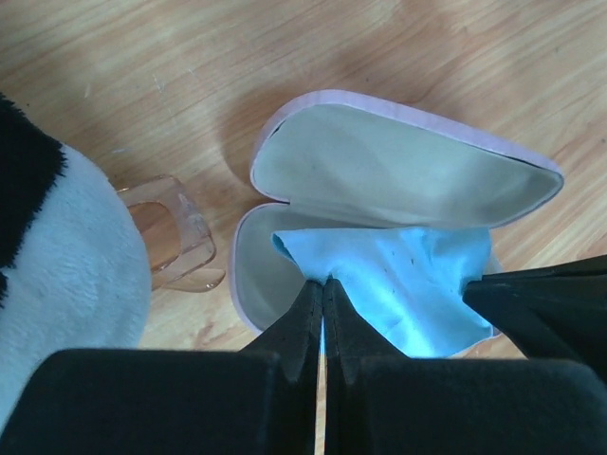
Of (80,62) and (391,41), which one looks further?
(391,41)

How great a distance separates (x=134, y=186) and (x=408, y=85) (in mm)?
135

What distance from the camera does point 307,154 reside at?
0.177 meters

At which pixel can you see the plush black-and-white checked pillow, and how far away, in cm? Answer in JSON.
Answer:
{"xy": [1, 246], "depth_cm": 8.8}

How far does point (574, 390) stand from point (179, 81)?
0.545 ft

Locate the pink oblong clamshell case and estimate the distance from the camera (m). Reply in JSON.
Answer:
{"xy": [396, 156], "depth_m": 0.191}

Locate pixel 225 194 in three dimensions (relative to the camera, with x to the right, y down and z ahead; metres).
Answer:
(-0.034, -0.014, 0.184)

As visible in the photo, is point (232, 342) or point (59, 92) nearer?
point (59, 92)

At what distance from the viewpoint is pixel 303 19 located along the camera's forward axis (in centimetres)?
17.3

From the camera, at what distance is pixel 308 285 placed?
0.131 m

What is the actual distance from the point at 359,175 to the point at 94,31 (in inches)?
4.69

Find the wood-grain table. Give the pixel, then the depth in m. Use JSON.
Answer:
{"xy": [505, 66], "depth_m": 0.218}

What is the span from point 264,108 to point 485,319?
0.472 feet

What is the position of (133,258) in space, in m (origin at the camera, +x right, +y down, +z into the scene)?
(-0.050, 0.009, 0.124)

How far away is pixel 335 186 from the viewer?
192 millimetres

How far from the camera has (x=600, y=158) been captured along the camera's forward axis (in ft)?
0.891

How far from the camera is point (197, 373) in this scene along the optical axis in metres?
0.033

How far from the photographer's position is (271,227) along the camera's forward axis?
0.183 m

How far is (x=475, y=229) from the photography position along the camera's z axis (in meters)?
0.207
